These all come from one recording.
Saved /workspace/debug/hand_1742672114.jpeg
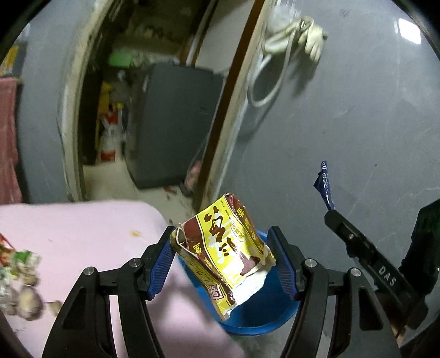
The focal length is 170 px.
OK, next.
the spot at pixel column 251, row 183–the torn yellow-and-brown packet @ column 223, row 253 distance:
78.6 cm.
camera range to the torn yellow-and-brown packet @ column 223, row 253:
9.7 cm.
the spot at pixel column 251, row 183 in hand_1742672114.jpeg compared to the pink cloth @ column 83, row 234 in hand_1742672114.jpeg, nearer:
The pink cloth @ column 83, row 234 in hand_1742672114.jpeg.
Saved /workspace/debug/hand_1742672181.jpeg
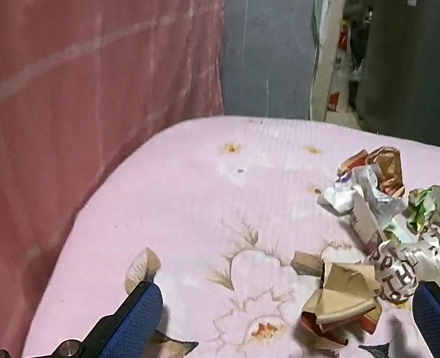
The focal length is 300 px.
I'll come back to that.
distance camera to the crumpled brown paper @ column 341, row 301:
9.1 cm.
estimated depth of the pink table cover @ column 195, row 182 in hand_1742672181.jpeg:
20.6 cm.
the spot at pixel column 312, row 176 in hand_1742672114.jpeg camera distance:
60.1 cm.
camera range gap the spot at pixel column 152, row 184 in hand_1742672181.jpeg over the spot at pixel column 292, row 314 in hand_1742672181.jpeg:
8.7 cm.
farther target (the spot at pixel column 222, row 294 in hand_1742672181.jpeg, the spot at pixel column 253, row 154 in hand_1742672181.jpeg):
The spot at pixel column 253, row 154 in hand_1742672181.jpeg.
